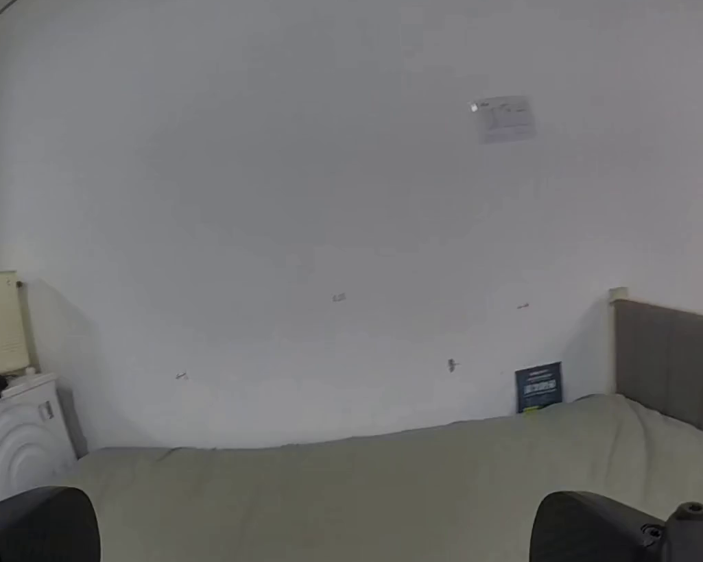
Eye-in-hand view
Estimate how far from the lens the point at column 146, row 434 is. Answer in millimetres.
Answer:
Around 1374 millimetres
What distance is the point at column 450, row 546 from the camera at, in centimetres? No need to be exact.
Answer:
Around 61 centimetres
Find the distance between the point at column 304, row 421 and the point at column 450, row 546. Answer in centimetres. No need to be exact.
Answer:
Around 79 centimetres
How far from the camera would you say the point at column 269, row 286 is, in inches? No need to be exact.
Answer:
Around 52 inches
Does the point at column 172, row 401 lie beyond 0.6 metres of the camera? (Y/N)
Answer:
Y
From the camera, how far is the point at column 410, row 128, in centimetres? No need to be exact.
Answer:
Around 127 centimetres
